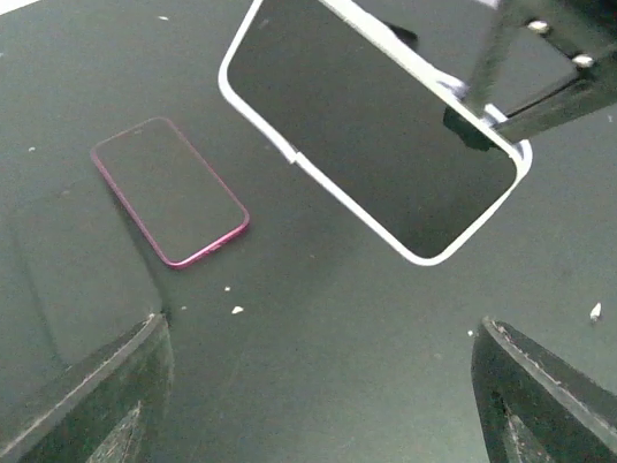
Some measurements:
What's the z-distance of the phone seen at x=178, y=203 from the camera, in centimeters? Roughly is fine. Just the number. 36
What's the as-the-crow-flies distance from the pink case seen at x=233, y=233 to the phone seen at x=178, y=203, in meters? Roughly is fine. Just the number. 0.05
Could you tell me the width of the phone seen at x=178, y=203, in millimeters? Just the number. 75
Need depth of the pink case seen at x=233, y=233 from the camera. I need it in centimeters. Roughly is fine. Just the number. 34
